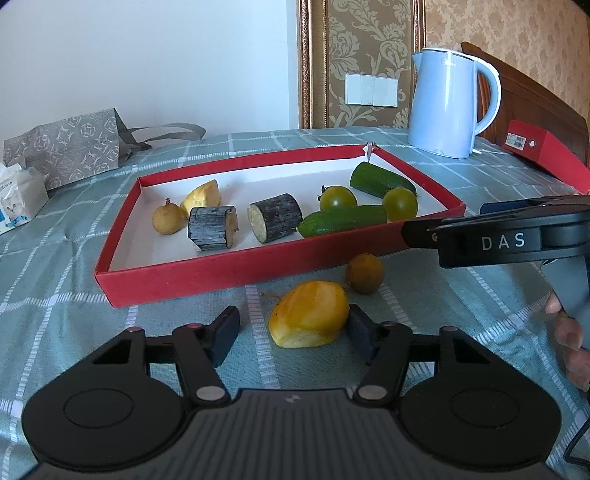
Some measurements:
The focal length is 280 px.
Work out how far the small brown round fruit @ (364, 272) is from the camera's viewpoint. Roughly is fine. Spell it out.
Answer:
Eighteen centimetres.
Identify the one closer to the camera: the red tray @ (221, 269) or the light blue kettle @ (447, 107).
Answer:
The red tray.
How far does the grey paper bag @ (70, 147) lie from the point of view of this shot? Roughly is fine. Spell it out.
Answer:
Thirty-seven centimetres.
Estimate the true distance between the small brown round fruit @ (364, 272) and the grey paper bag @ (70, 147). Roughly is fine. Spell it out.
Answer:
Fifty-four centimetres.
How far away from the viewer does the surface at (267, 161) sit? Roughly is fine. Spell it out.
Answer:
Thirty-four centimetres.
From the camera, how far is the surface at (175, 302)? Roughly is fine. Spell it out.
Answer:
Eighteen centimetres.
camera to the surface at (384, 17) distance pls
Roughly is fine. Spell it out.
Answer:
Fifty-five centimetres.
